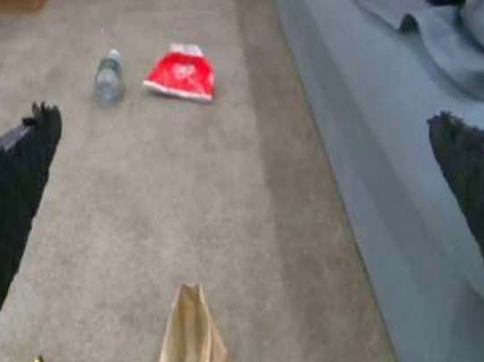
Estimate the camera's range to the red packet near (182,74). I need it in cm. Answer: 101.7
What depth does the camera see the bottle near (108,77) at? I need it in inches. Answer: 39.1
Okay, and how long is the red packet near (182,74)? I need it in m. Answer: 0.144
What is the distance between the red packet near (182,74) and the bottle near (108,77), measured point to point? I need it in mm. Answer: 169
